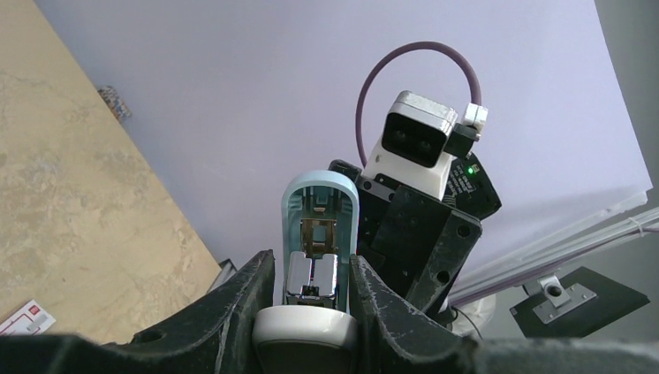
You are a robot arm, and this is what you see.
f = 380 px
**Which of these is closer to the viewer: the point at (109,162) or the point at (506,359)?**
point at (506,359)

**Which is farther away in this picture, the point at (47,313) or the point at (361,183)?**
point at (47,313)

**What's the range from the camera to the point at (658,135), in inches?**
81.5

